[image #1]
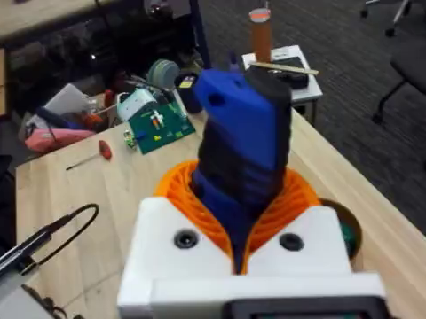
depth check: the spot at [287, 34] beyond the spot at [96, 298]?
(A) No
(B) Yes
B
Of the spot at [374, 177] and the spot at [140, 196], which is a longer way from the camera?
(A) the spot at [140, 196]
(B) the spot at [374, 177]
B
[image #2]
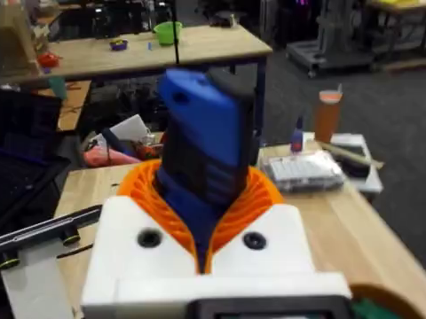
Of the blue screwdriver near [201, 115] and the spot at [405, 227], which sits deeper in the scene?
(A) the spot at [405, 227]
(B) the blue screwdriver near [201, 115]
A
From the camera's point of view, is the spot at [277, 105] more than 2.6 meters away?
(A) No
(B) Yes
B
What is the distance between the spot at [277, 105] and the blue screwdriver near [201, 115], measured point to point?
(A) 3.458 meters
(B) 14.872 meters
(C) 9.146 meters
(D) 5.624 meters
A
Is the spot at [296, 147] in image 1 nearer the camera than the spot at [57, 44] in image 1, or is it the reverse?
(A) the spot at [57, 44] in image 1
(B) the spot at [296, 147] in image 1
B
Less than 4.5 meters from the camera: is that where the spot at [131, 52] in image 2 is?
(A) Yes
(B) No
A
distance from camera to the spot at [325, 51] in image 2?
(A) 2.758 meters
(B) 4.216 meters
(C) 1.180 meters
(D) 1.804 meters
B
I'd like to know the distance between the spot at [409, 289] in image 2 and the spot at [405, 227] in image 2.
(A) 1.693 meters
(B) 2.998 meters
A
